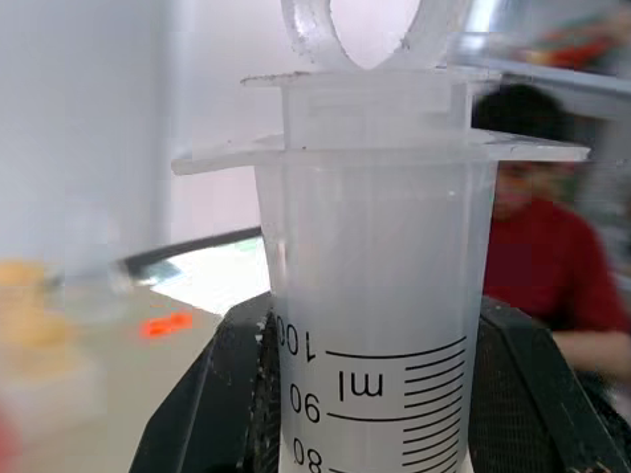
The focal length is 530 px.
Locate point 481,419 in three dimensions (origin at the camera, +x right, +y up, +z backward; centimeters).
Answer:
(2.6, -2.9, -8.1)

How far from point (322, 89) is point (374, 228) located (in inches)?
0.79

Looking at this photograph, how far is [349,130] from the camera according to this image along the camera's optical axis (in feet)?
0.235

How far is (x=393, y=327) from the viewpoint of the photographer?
7.4 centimetres

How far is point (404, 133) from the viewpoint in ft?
0.233

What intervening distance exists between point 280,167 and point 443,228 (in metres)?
0.024

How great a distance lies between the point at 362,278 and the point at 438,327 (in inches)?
0.52

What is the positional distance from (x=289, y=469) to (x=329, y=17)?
0.072 metres

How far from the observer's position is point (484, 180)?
74 millimetres

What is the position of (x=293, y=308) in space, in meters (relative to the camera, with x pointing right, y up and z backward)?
(-0.003, -0.011, -0.079)

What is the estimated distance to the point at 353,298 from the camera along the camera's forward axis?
74 millimetres

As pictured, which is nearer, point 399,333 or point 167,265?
point 399,333

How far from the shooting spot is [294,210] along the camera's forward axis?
75mm

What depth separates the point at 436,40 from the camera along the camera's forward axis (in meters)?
0.073

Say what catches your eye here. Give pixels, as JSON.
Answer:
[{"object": "person", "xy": [545, 252]}]

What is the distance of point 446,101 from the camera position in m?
0.071

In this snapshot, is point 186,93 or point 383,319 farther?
point 186,93

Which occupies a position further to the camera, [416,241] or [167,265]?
[167,265]
